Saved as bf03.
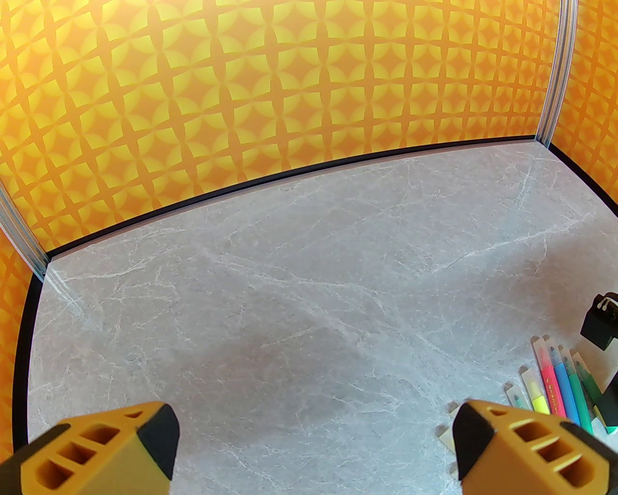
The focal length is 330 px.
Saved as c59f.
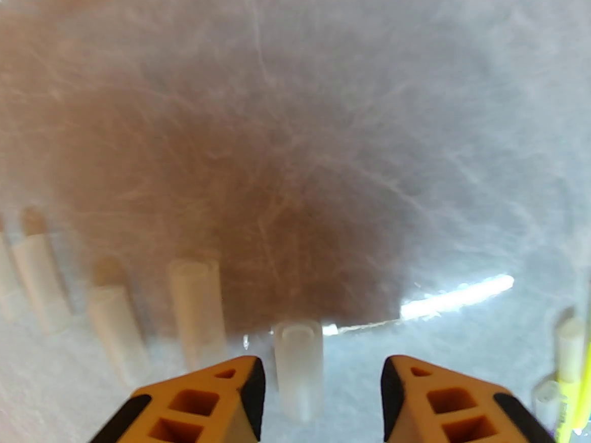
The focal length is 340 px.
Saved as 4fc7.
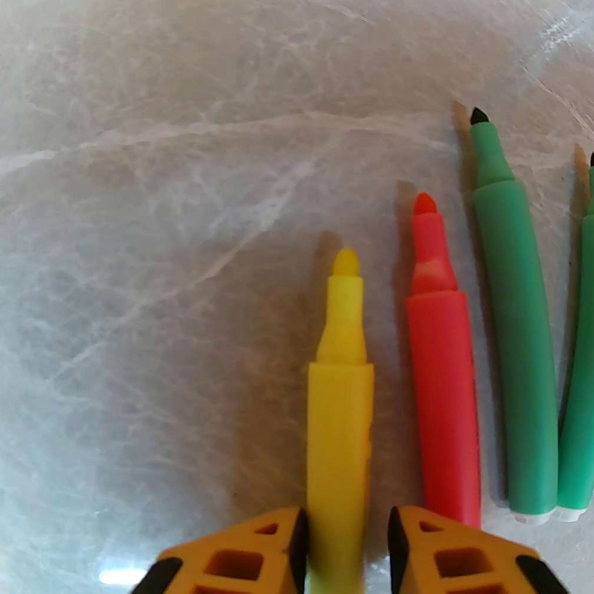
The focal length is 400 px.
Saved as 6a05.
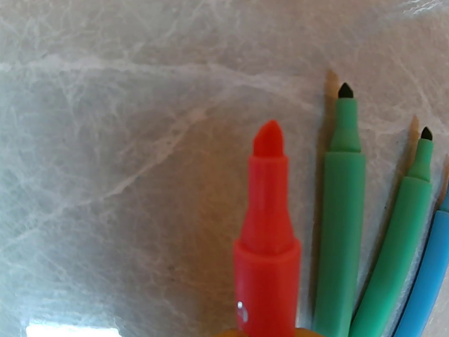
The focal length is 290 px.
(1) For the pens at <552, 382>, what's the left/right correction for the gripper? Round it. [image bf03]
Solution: 28 centimetres to the right
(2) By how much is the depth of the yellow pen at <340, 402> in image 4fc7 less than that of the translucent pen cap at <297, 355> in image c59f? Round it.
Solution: 2 centimetres
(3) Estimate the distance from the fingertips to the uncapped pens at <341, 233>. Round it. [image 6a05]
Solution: 4 centimetres
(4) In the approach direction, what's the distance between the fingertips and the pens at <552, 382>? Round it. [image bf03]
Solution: 9 centimetres
